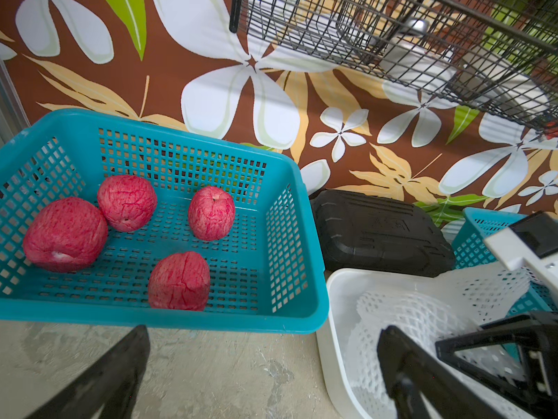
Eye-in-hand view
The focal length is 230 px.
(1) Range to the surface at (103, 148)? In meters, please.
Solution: 0.33 m.
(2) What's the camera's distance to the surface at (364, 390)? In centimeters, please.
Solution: 24 cm.
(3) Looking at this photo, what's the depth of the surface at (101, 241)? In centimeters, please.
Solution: 26 cm.
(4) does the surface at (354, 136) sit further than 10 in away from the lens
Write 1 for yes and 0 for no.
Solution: 1
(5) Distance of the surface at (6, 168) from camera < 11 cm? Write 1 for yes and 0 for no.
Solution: 0
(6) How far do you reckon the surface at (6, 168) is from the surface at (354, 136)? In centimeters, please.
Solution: 45 cm.
